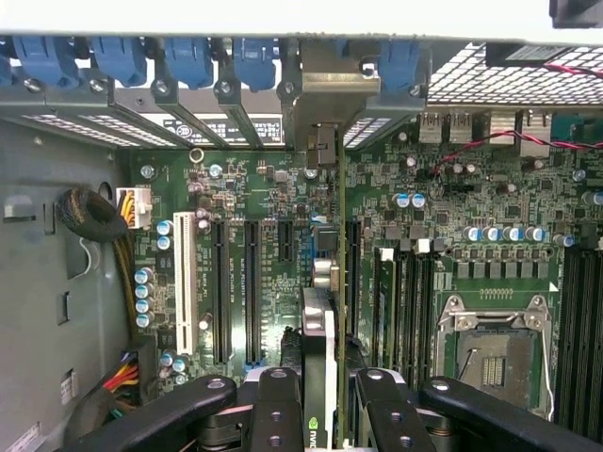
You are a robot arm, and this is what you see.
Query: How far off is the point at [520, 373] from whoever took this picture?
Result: about 9.5 inches
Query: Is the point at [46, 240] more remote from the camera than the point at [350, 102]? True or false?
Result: true
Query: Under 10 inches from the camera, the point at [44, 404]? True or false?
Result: true
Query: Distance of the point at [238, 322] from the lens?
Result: about 9.3 inches
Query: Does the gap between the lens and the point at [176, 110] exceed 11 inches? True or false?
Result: false
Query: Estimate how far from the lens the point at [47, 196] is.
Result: about 6.3 inches
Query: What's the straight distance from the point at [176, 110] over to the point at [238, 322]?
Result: about 5.8 inches
